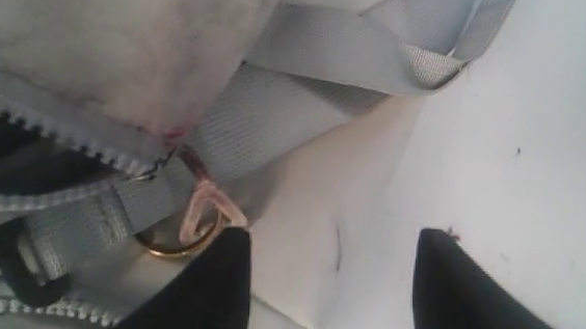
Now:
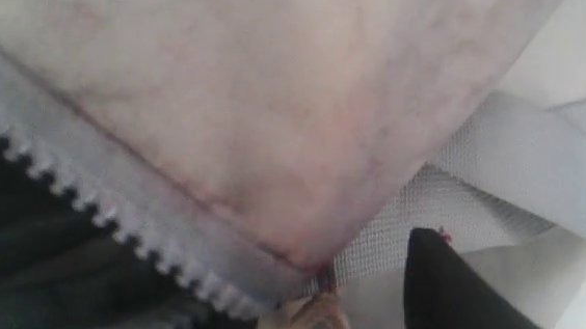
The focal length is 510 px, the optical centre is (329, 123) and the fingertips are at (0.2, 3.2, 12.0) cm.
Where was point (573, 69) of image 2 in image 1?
out of view
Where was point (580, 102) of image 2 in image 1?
[380, 3]
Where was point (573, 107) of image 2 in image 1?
[378, 5]
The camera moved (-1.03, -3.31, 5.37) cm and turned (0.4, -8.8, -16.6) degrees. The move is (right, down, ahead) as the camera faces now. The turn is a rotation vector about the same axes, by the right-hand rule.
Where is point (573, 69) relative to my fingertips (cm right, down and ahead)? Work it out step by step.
Match in image 1: out of view, so can't triangulate
Depth ≈ 17.5 cm
Right of the camera = (x − centre x) × depth ÷ focal length = (573 − 329) × 17.5 ÷ 510 = 8.4 cm
Down from the camera = (y − centre y) × depth ÷ focal length = (69 − 123) × 17.5 ÷ 510 = -1.9 cm
From the fingertips = (right, down, depth) − fingertips = (8.4, -1.9, 17.5) − (0.2, 3.2, 12.0) = (8.2, -5.1, 5.5) cm
Between the fingers? no
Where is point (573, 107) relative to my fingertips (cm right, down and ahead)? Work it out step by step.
Match in image 1: (378, 5)
Lens distortion: small
Corrected for the turn = (378, 5) rotated by (-0.4, 8.8, 16.6) degrees = (490, 36)
Shift in x = 490 − 573 = -83 px
Pixels from centre = 490 − 329 = 161 px
Depth = (focal length × move right − pixels from centre × move ahead) ÷ shift = (510 × (-1.03) − 161 × 5.37) ÷ (-83) = (-525.3 − 864.57) ÷ (-83) = -1389.87 ÷ (-83) = 16.7 cm
Right of the camera = (x − centre x) × depth ÷ focal length = (573 − 329) × 16.7 ÷ 510 = 8.0 cm
Down from the camera = (y − centre y) × depth ÷ focal length = (107 − 123) × 16.7 ÷ 510 = -0.5 cm
From the fingertips = (right, down, depth) − fingertips = (8.0, -0.5, 16.7) − (0.2, 3.2, 12.0) = (7.8, -3.7, 4.7) cm
Between the fingers? no
